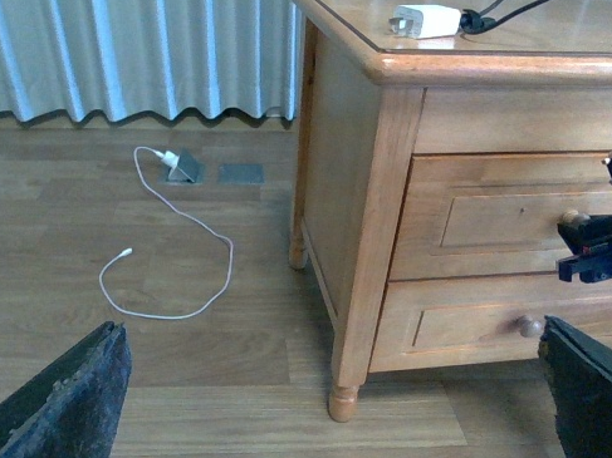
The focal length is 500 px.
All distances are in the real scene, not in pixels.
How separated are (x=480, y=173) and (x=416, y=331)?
0.210 meters

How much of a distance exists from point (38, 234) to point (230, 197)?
0.451 m

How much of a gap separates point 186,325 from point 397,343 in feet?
1.331

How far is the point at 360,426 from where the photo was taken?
2.316 feet

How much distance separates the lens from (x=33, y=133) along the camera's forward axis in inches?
60.81

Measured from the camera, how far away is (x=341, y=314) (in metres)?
0.603

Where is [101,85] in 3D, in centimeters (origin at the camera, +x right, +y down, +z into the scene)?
(-64.4, -45.0, 154.5)

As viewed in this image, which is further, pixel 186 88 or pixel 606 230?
pixel 186 88

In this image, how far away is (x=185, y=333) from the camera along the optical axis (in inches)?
33.24

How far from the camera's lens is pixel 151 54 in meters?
1.524

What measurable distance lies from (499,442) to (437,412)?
0.088 metres

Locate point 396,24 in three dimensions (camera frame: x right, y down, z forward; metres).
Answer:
(0.080, -0.182, 0.455)

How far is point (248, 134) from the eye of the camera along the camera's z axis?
5.290 ft

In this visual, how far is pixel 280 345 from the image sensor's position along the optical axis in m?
0.833

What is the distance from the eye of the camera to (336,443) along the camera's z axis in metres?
0.680

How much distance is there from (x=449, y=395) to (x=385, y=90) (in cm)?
51.9

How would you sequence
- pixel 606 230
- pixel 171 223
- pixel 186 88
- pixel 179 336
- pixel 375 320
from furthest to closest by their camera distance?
pixel 186 88, pixel 171 223, pixel 179 336, pixel 375 320, pixel 606 230

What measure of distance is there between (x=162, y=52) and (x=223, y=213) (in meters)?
0.628

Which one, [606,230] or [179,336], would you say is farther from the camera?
[179,336]

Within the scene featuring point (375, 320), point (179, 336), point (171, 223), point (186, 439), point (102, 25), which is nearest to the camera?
point (375, 320)

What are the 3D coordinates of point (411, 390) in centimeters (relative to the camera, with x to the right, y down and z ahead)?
(16.0, 24.7, 76.5)

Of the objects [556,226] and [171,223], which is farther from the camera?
[171,223]

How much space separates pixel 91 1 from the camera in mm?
1382
